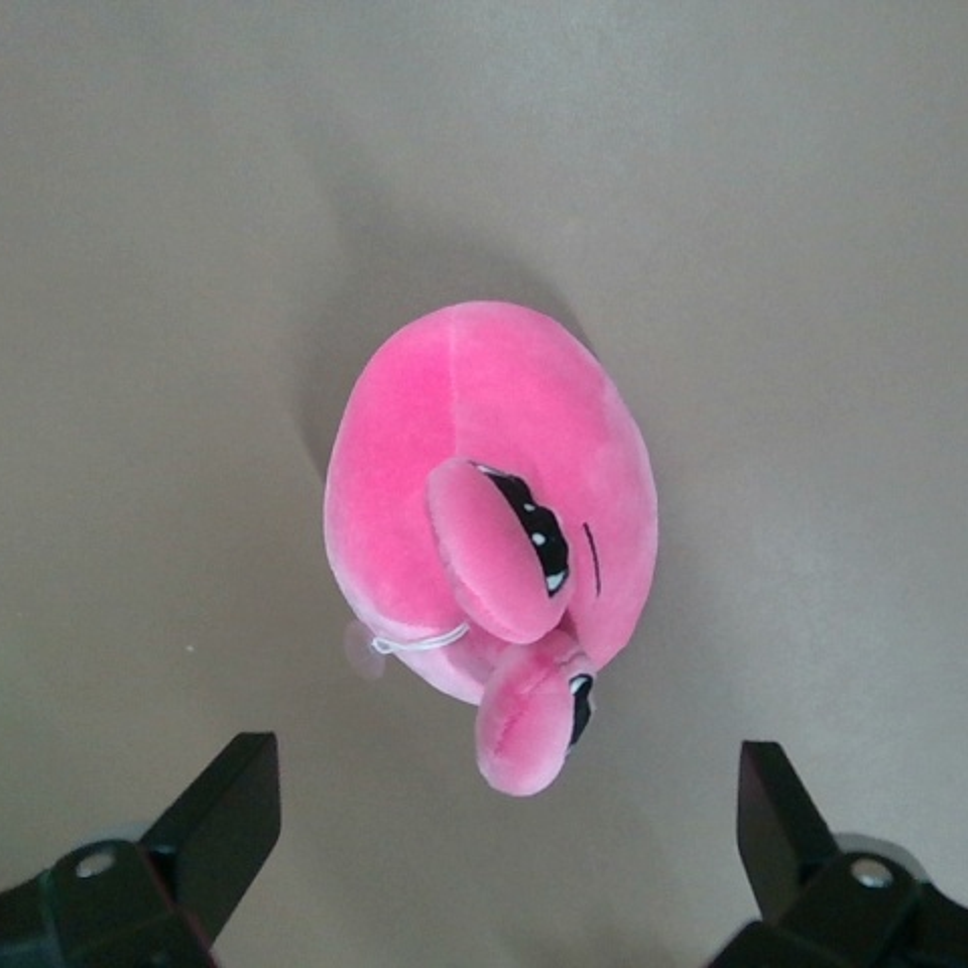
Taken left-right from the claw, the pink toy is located 11 mm to the left.
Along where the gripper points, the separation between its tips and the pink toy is 97 mm.
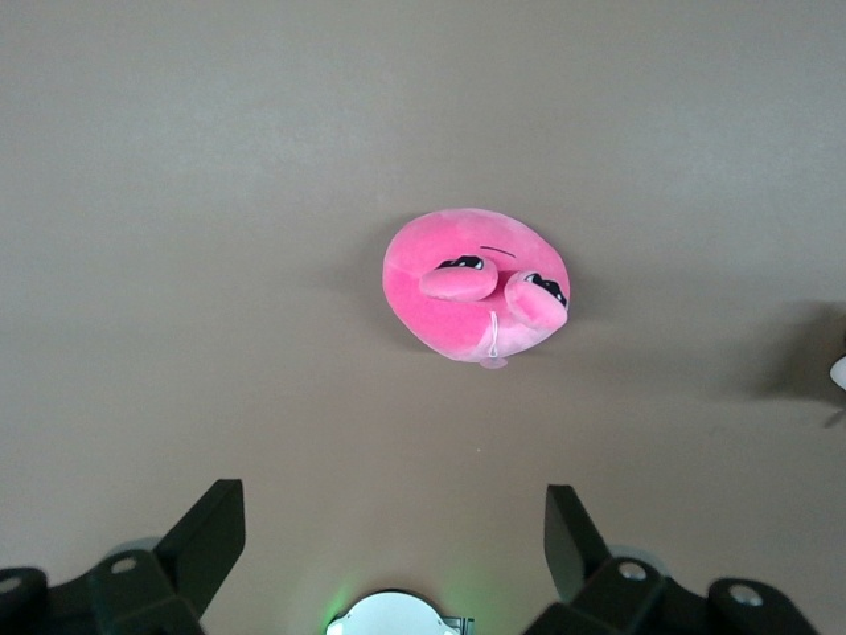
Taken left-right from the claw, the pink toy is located 47 mm to the right.
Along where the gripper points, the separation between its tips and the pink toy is 249 mm.
